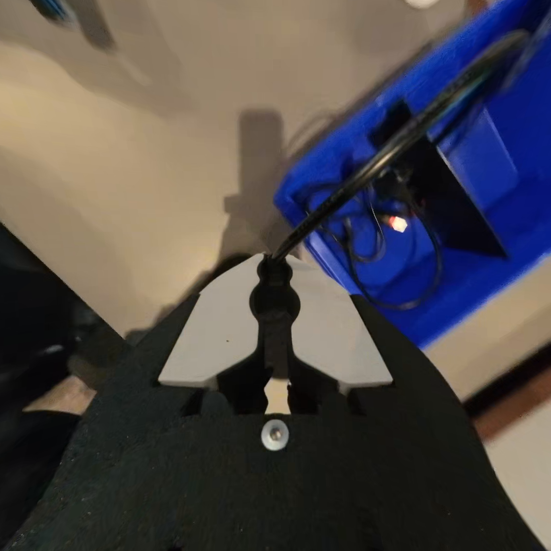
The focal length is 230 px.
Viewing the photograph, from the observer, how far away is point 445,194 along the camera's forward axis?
24.5cm

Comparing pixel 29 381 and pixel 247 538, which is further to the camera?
pixel 29 381

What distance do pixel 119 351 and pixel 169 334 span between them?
1.307 feet

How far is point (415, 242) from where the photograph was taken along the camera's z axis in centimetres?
31.0

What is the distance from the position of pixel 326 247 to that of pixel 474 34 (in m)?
0.213

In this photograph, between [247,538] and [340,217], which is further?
[340,217]

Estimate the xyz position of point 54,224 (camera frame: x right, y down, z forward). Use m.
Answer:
(-0.258, -0.060, 0.271)

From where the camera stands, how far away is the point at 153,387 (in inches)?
2.41

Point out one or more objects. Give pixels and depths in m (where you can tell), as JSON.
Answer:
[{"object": "bin", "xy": [477, 298], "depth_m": 0.228}, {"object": "cable", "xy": [372, 167]}]

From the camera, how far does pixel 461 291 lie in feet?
0.804

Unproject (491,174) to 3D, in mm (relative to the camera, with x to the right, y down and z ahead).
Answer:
(282, -132, 301)

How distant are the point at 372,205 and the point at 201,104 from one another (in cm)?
23.4

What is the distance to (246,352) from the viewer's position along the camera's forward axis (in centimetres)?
7.0

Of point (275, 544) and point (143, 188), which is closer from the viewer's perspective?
point (275, 544)

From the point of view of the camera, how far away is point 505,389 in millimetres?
364

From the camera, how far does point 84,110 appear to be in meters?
0.253

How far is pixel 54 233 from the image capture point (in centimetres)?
27.3

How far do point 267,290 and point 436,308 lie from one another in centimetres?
18.8
